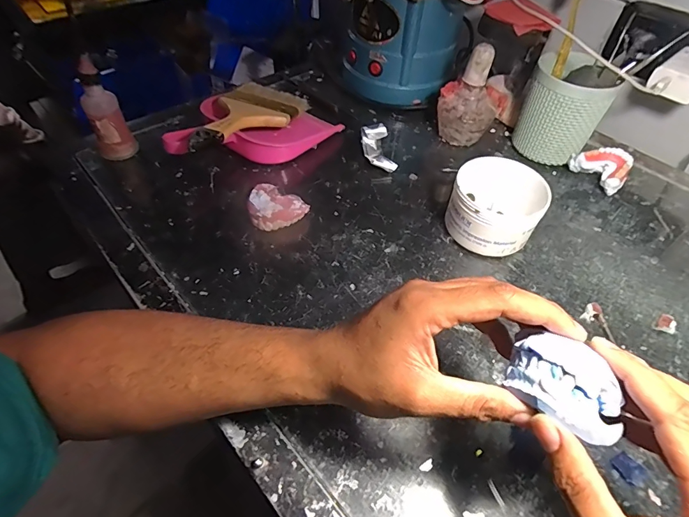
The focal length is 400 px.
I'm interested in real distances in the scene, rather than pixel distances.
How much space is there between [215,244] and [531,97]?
40.4 centimetres

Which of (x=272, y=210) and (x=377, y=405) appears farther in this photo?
(x=272, y=210)

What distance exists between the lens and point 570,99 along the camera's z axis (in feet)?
1.479

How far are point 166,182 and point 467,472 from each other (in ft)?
1.412

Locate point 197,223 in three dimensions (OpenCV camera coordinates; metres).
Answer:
(-0.157, -0.037, 0.432)

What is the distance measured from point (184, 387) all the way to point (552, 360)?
0.731 feet

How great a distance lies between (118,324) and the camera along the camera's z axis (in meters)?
0.295

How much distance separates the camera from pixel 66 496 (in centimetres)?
94.0

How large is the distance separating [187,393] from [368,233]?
0.786 feet

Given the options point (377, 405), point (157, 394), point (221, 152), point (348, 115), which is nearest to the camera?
point (377, 405)

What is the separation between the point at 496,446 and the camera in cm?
29.9

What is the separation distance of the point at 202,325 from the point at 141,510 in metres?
0.362

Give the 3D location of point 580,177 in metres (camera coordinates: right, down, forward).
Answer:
(0.302, -0.104, 0.515)

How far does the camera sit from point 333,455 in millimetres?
292

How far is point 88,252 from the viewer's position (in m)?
1.202

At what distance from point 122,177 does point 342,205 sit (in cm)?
26.4

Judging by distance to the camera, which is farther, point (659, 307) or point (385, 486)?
point (659, 307)

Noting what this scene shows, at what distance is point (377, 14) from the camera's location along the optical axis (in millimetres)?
526

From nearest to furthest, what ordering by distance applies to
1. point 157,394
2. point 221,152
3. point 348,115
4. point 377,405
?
point 377,405 → point 157,394 → point 221,152 → point 348,115

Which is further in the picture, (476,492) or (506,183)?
(506,183)

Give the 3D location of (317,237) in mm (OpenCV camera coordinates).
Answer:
(-29, -23, 427)

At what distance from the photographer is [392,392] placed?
0.225 meters

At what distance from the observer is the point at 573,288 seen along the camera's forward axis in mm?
400
